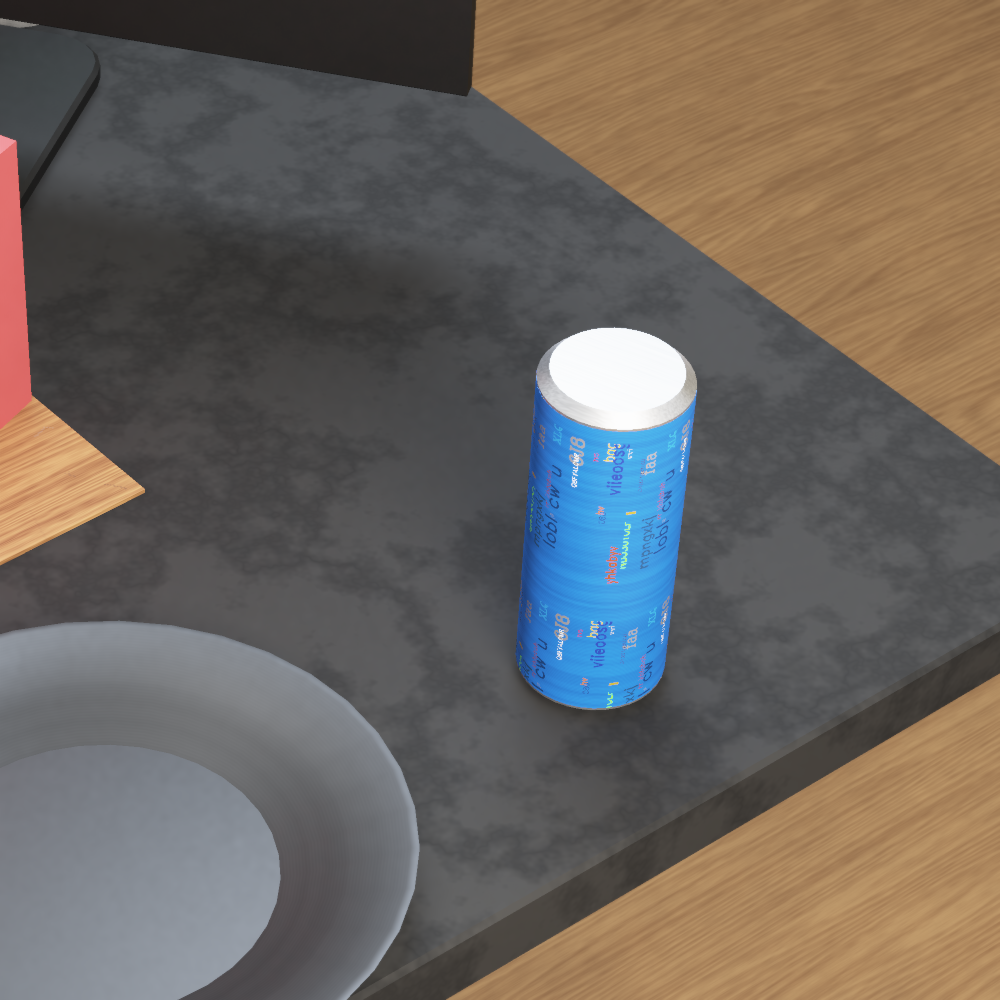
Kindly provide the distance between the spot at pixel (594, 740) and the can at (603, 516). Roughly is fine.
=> 94mm
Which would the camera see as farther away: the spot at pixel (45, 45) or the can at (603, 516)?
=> The spot at pixel (45, 45)
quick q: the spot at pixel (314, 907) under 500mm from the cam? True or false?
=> False
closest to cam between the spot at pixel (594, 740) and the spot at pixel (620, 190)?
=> The spot at pixel (594, 740)
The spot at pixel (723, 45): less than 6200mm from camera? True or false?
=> True
